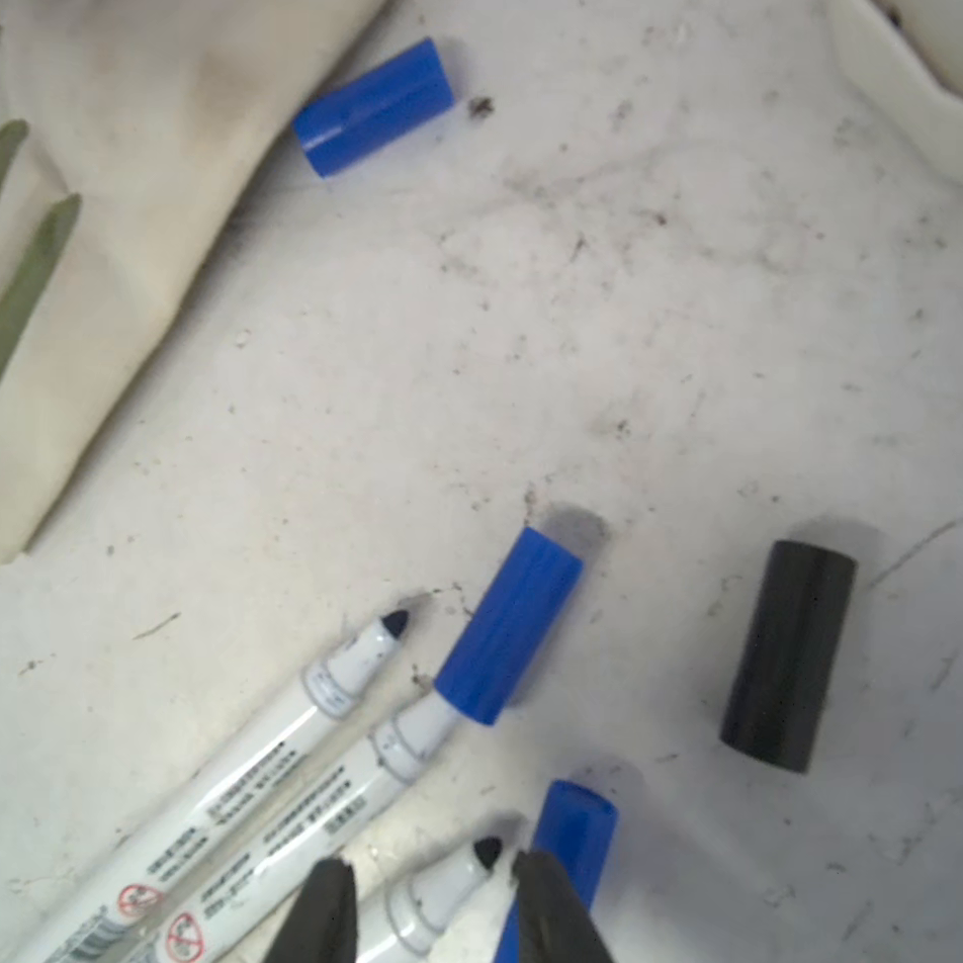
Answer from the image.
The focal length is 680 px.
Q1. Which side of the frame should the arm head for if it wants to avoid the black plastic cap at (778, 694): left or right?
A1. Left.

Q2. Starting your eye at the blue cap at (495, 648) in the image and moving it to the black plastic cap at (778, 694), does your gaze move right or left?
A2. Right.

